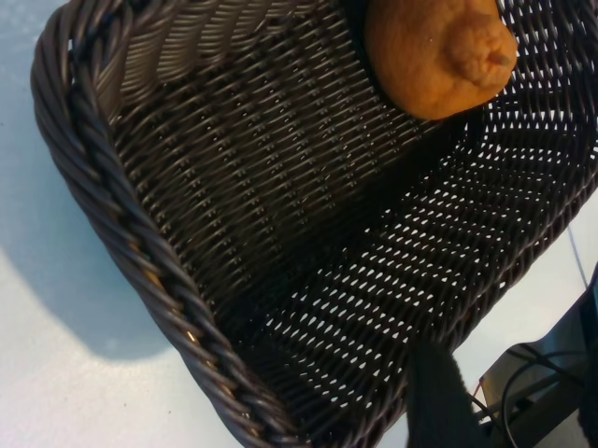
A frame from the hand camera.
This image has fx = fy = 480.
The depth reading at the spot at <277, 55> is 23.4 centimeters.
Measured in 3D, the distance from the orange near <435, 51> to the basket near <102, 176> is 16.1 centimeters.
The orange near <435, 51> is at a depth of 22.8 centimeters.
